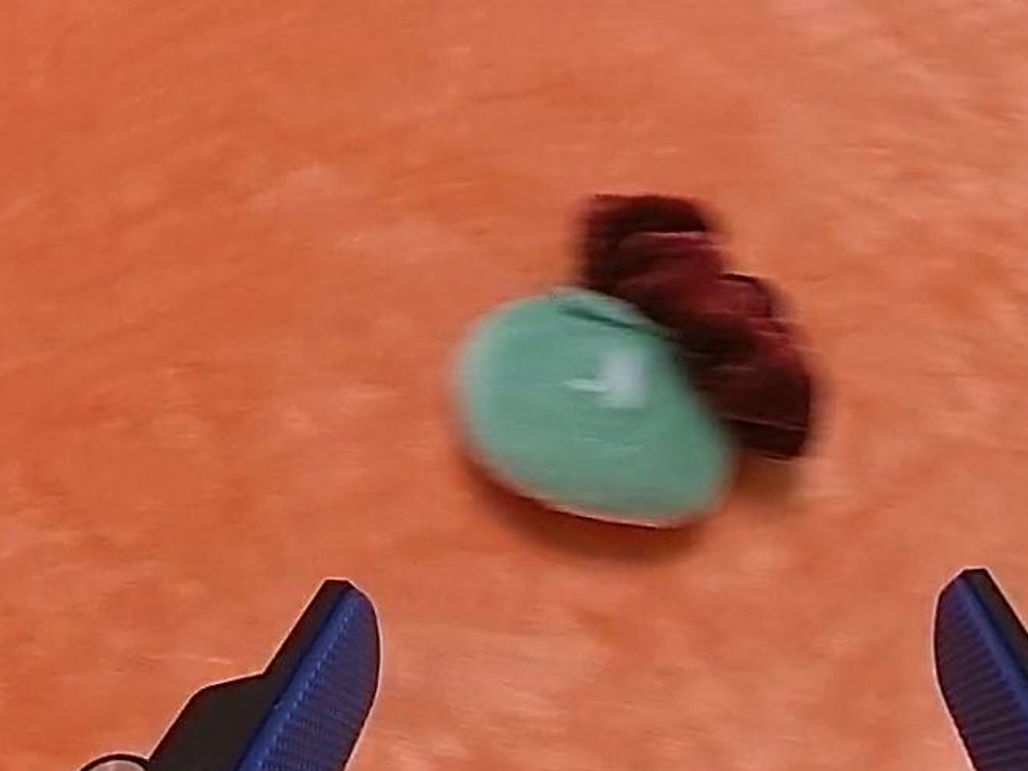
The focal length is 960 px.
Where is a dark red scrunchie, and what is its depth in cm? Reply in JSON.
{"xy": [643, 251], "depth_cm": 24.5}
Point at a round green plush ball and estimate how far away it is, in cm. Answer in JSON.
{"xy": [582, 411], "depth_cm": 23.0}
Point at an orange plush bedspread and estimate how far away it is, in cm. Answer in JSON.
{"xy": [3, 53], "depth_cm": 26.6}
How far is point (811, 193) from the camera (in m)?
0.34
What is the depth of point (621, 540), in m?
0.25
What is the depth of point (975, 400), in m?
0.31
